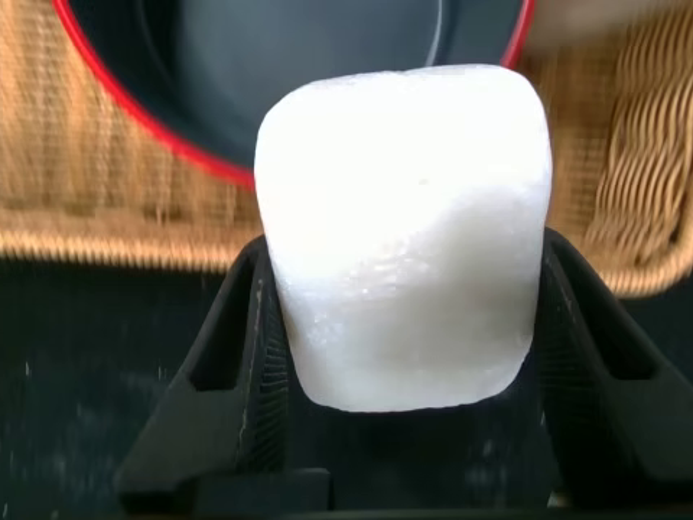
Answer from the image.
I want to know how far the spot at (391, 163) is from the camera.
Roughly 85 mm
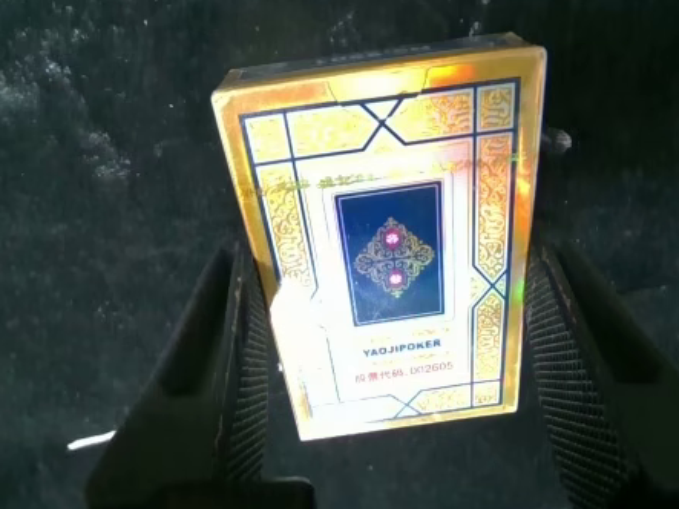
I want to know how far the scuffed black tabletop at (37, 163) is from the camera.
Roughly 104 mm
